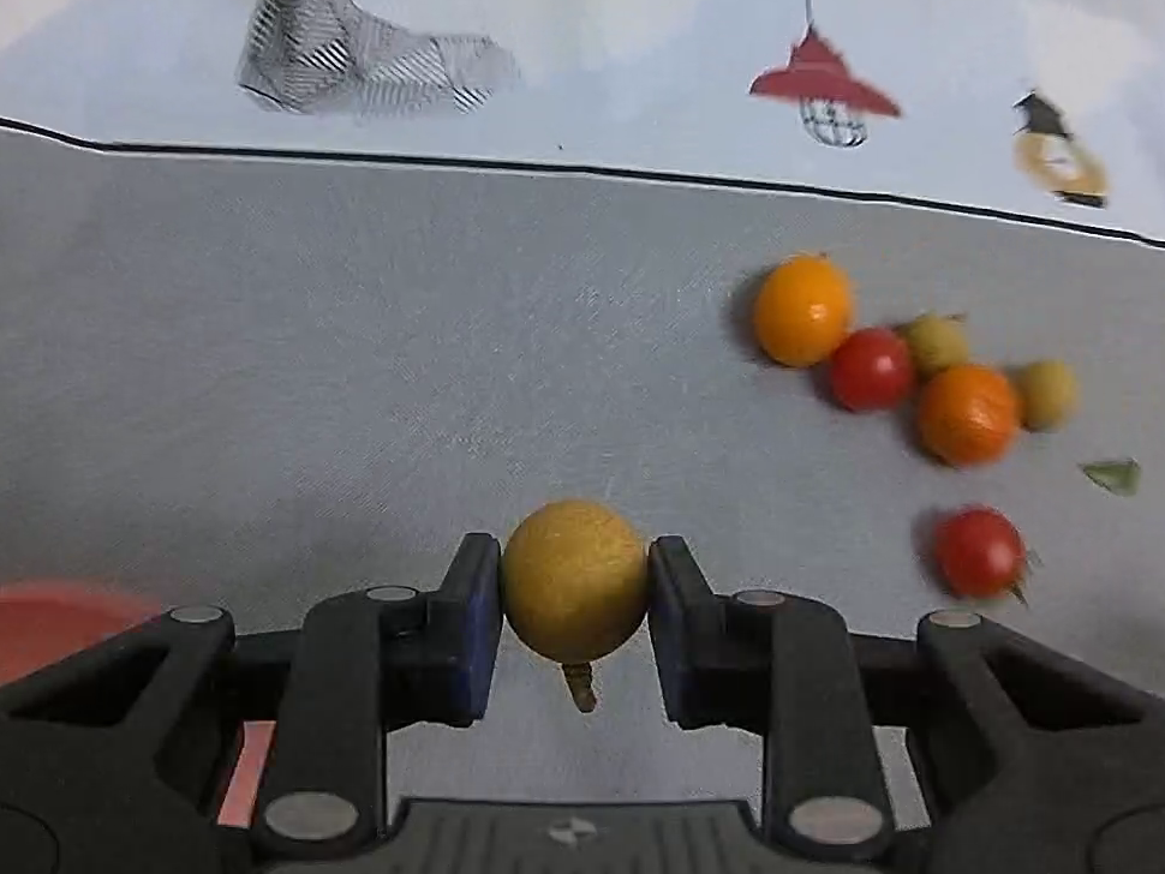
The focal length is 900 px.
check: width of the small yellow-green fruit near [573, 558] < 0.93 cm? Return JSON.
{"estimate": false}
